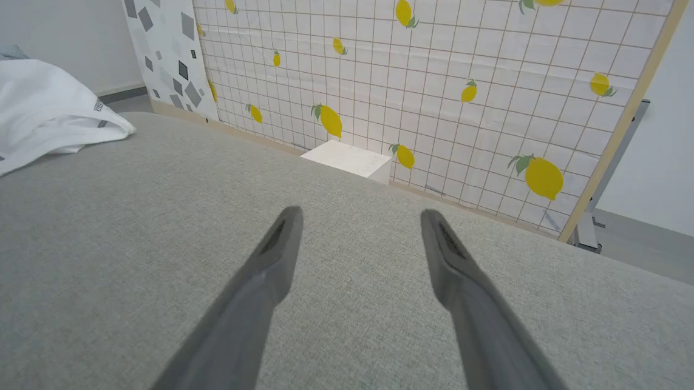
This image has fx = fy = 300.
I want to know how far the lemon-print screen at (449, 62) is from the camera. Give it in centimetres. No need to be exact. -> ~66 centimetres
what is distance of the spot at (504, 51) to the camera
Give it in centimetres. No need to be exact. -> ~60 centimetres
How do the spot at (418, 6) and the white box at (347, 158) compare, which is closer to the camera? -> the spot at (418, 6)
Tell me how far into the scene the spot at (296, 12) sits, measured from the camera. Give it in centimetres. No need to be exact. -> ~81 centimetres
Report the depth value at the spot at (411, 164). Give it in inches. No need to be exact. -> ~33 inches
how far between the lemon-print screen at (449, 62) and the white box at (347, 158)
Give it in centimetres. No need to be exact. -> ~35 centimetres
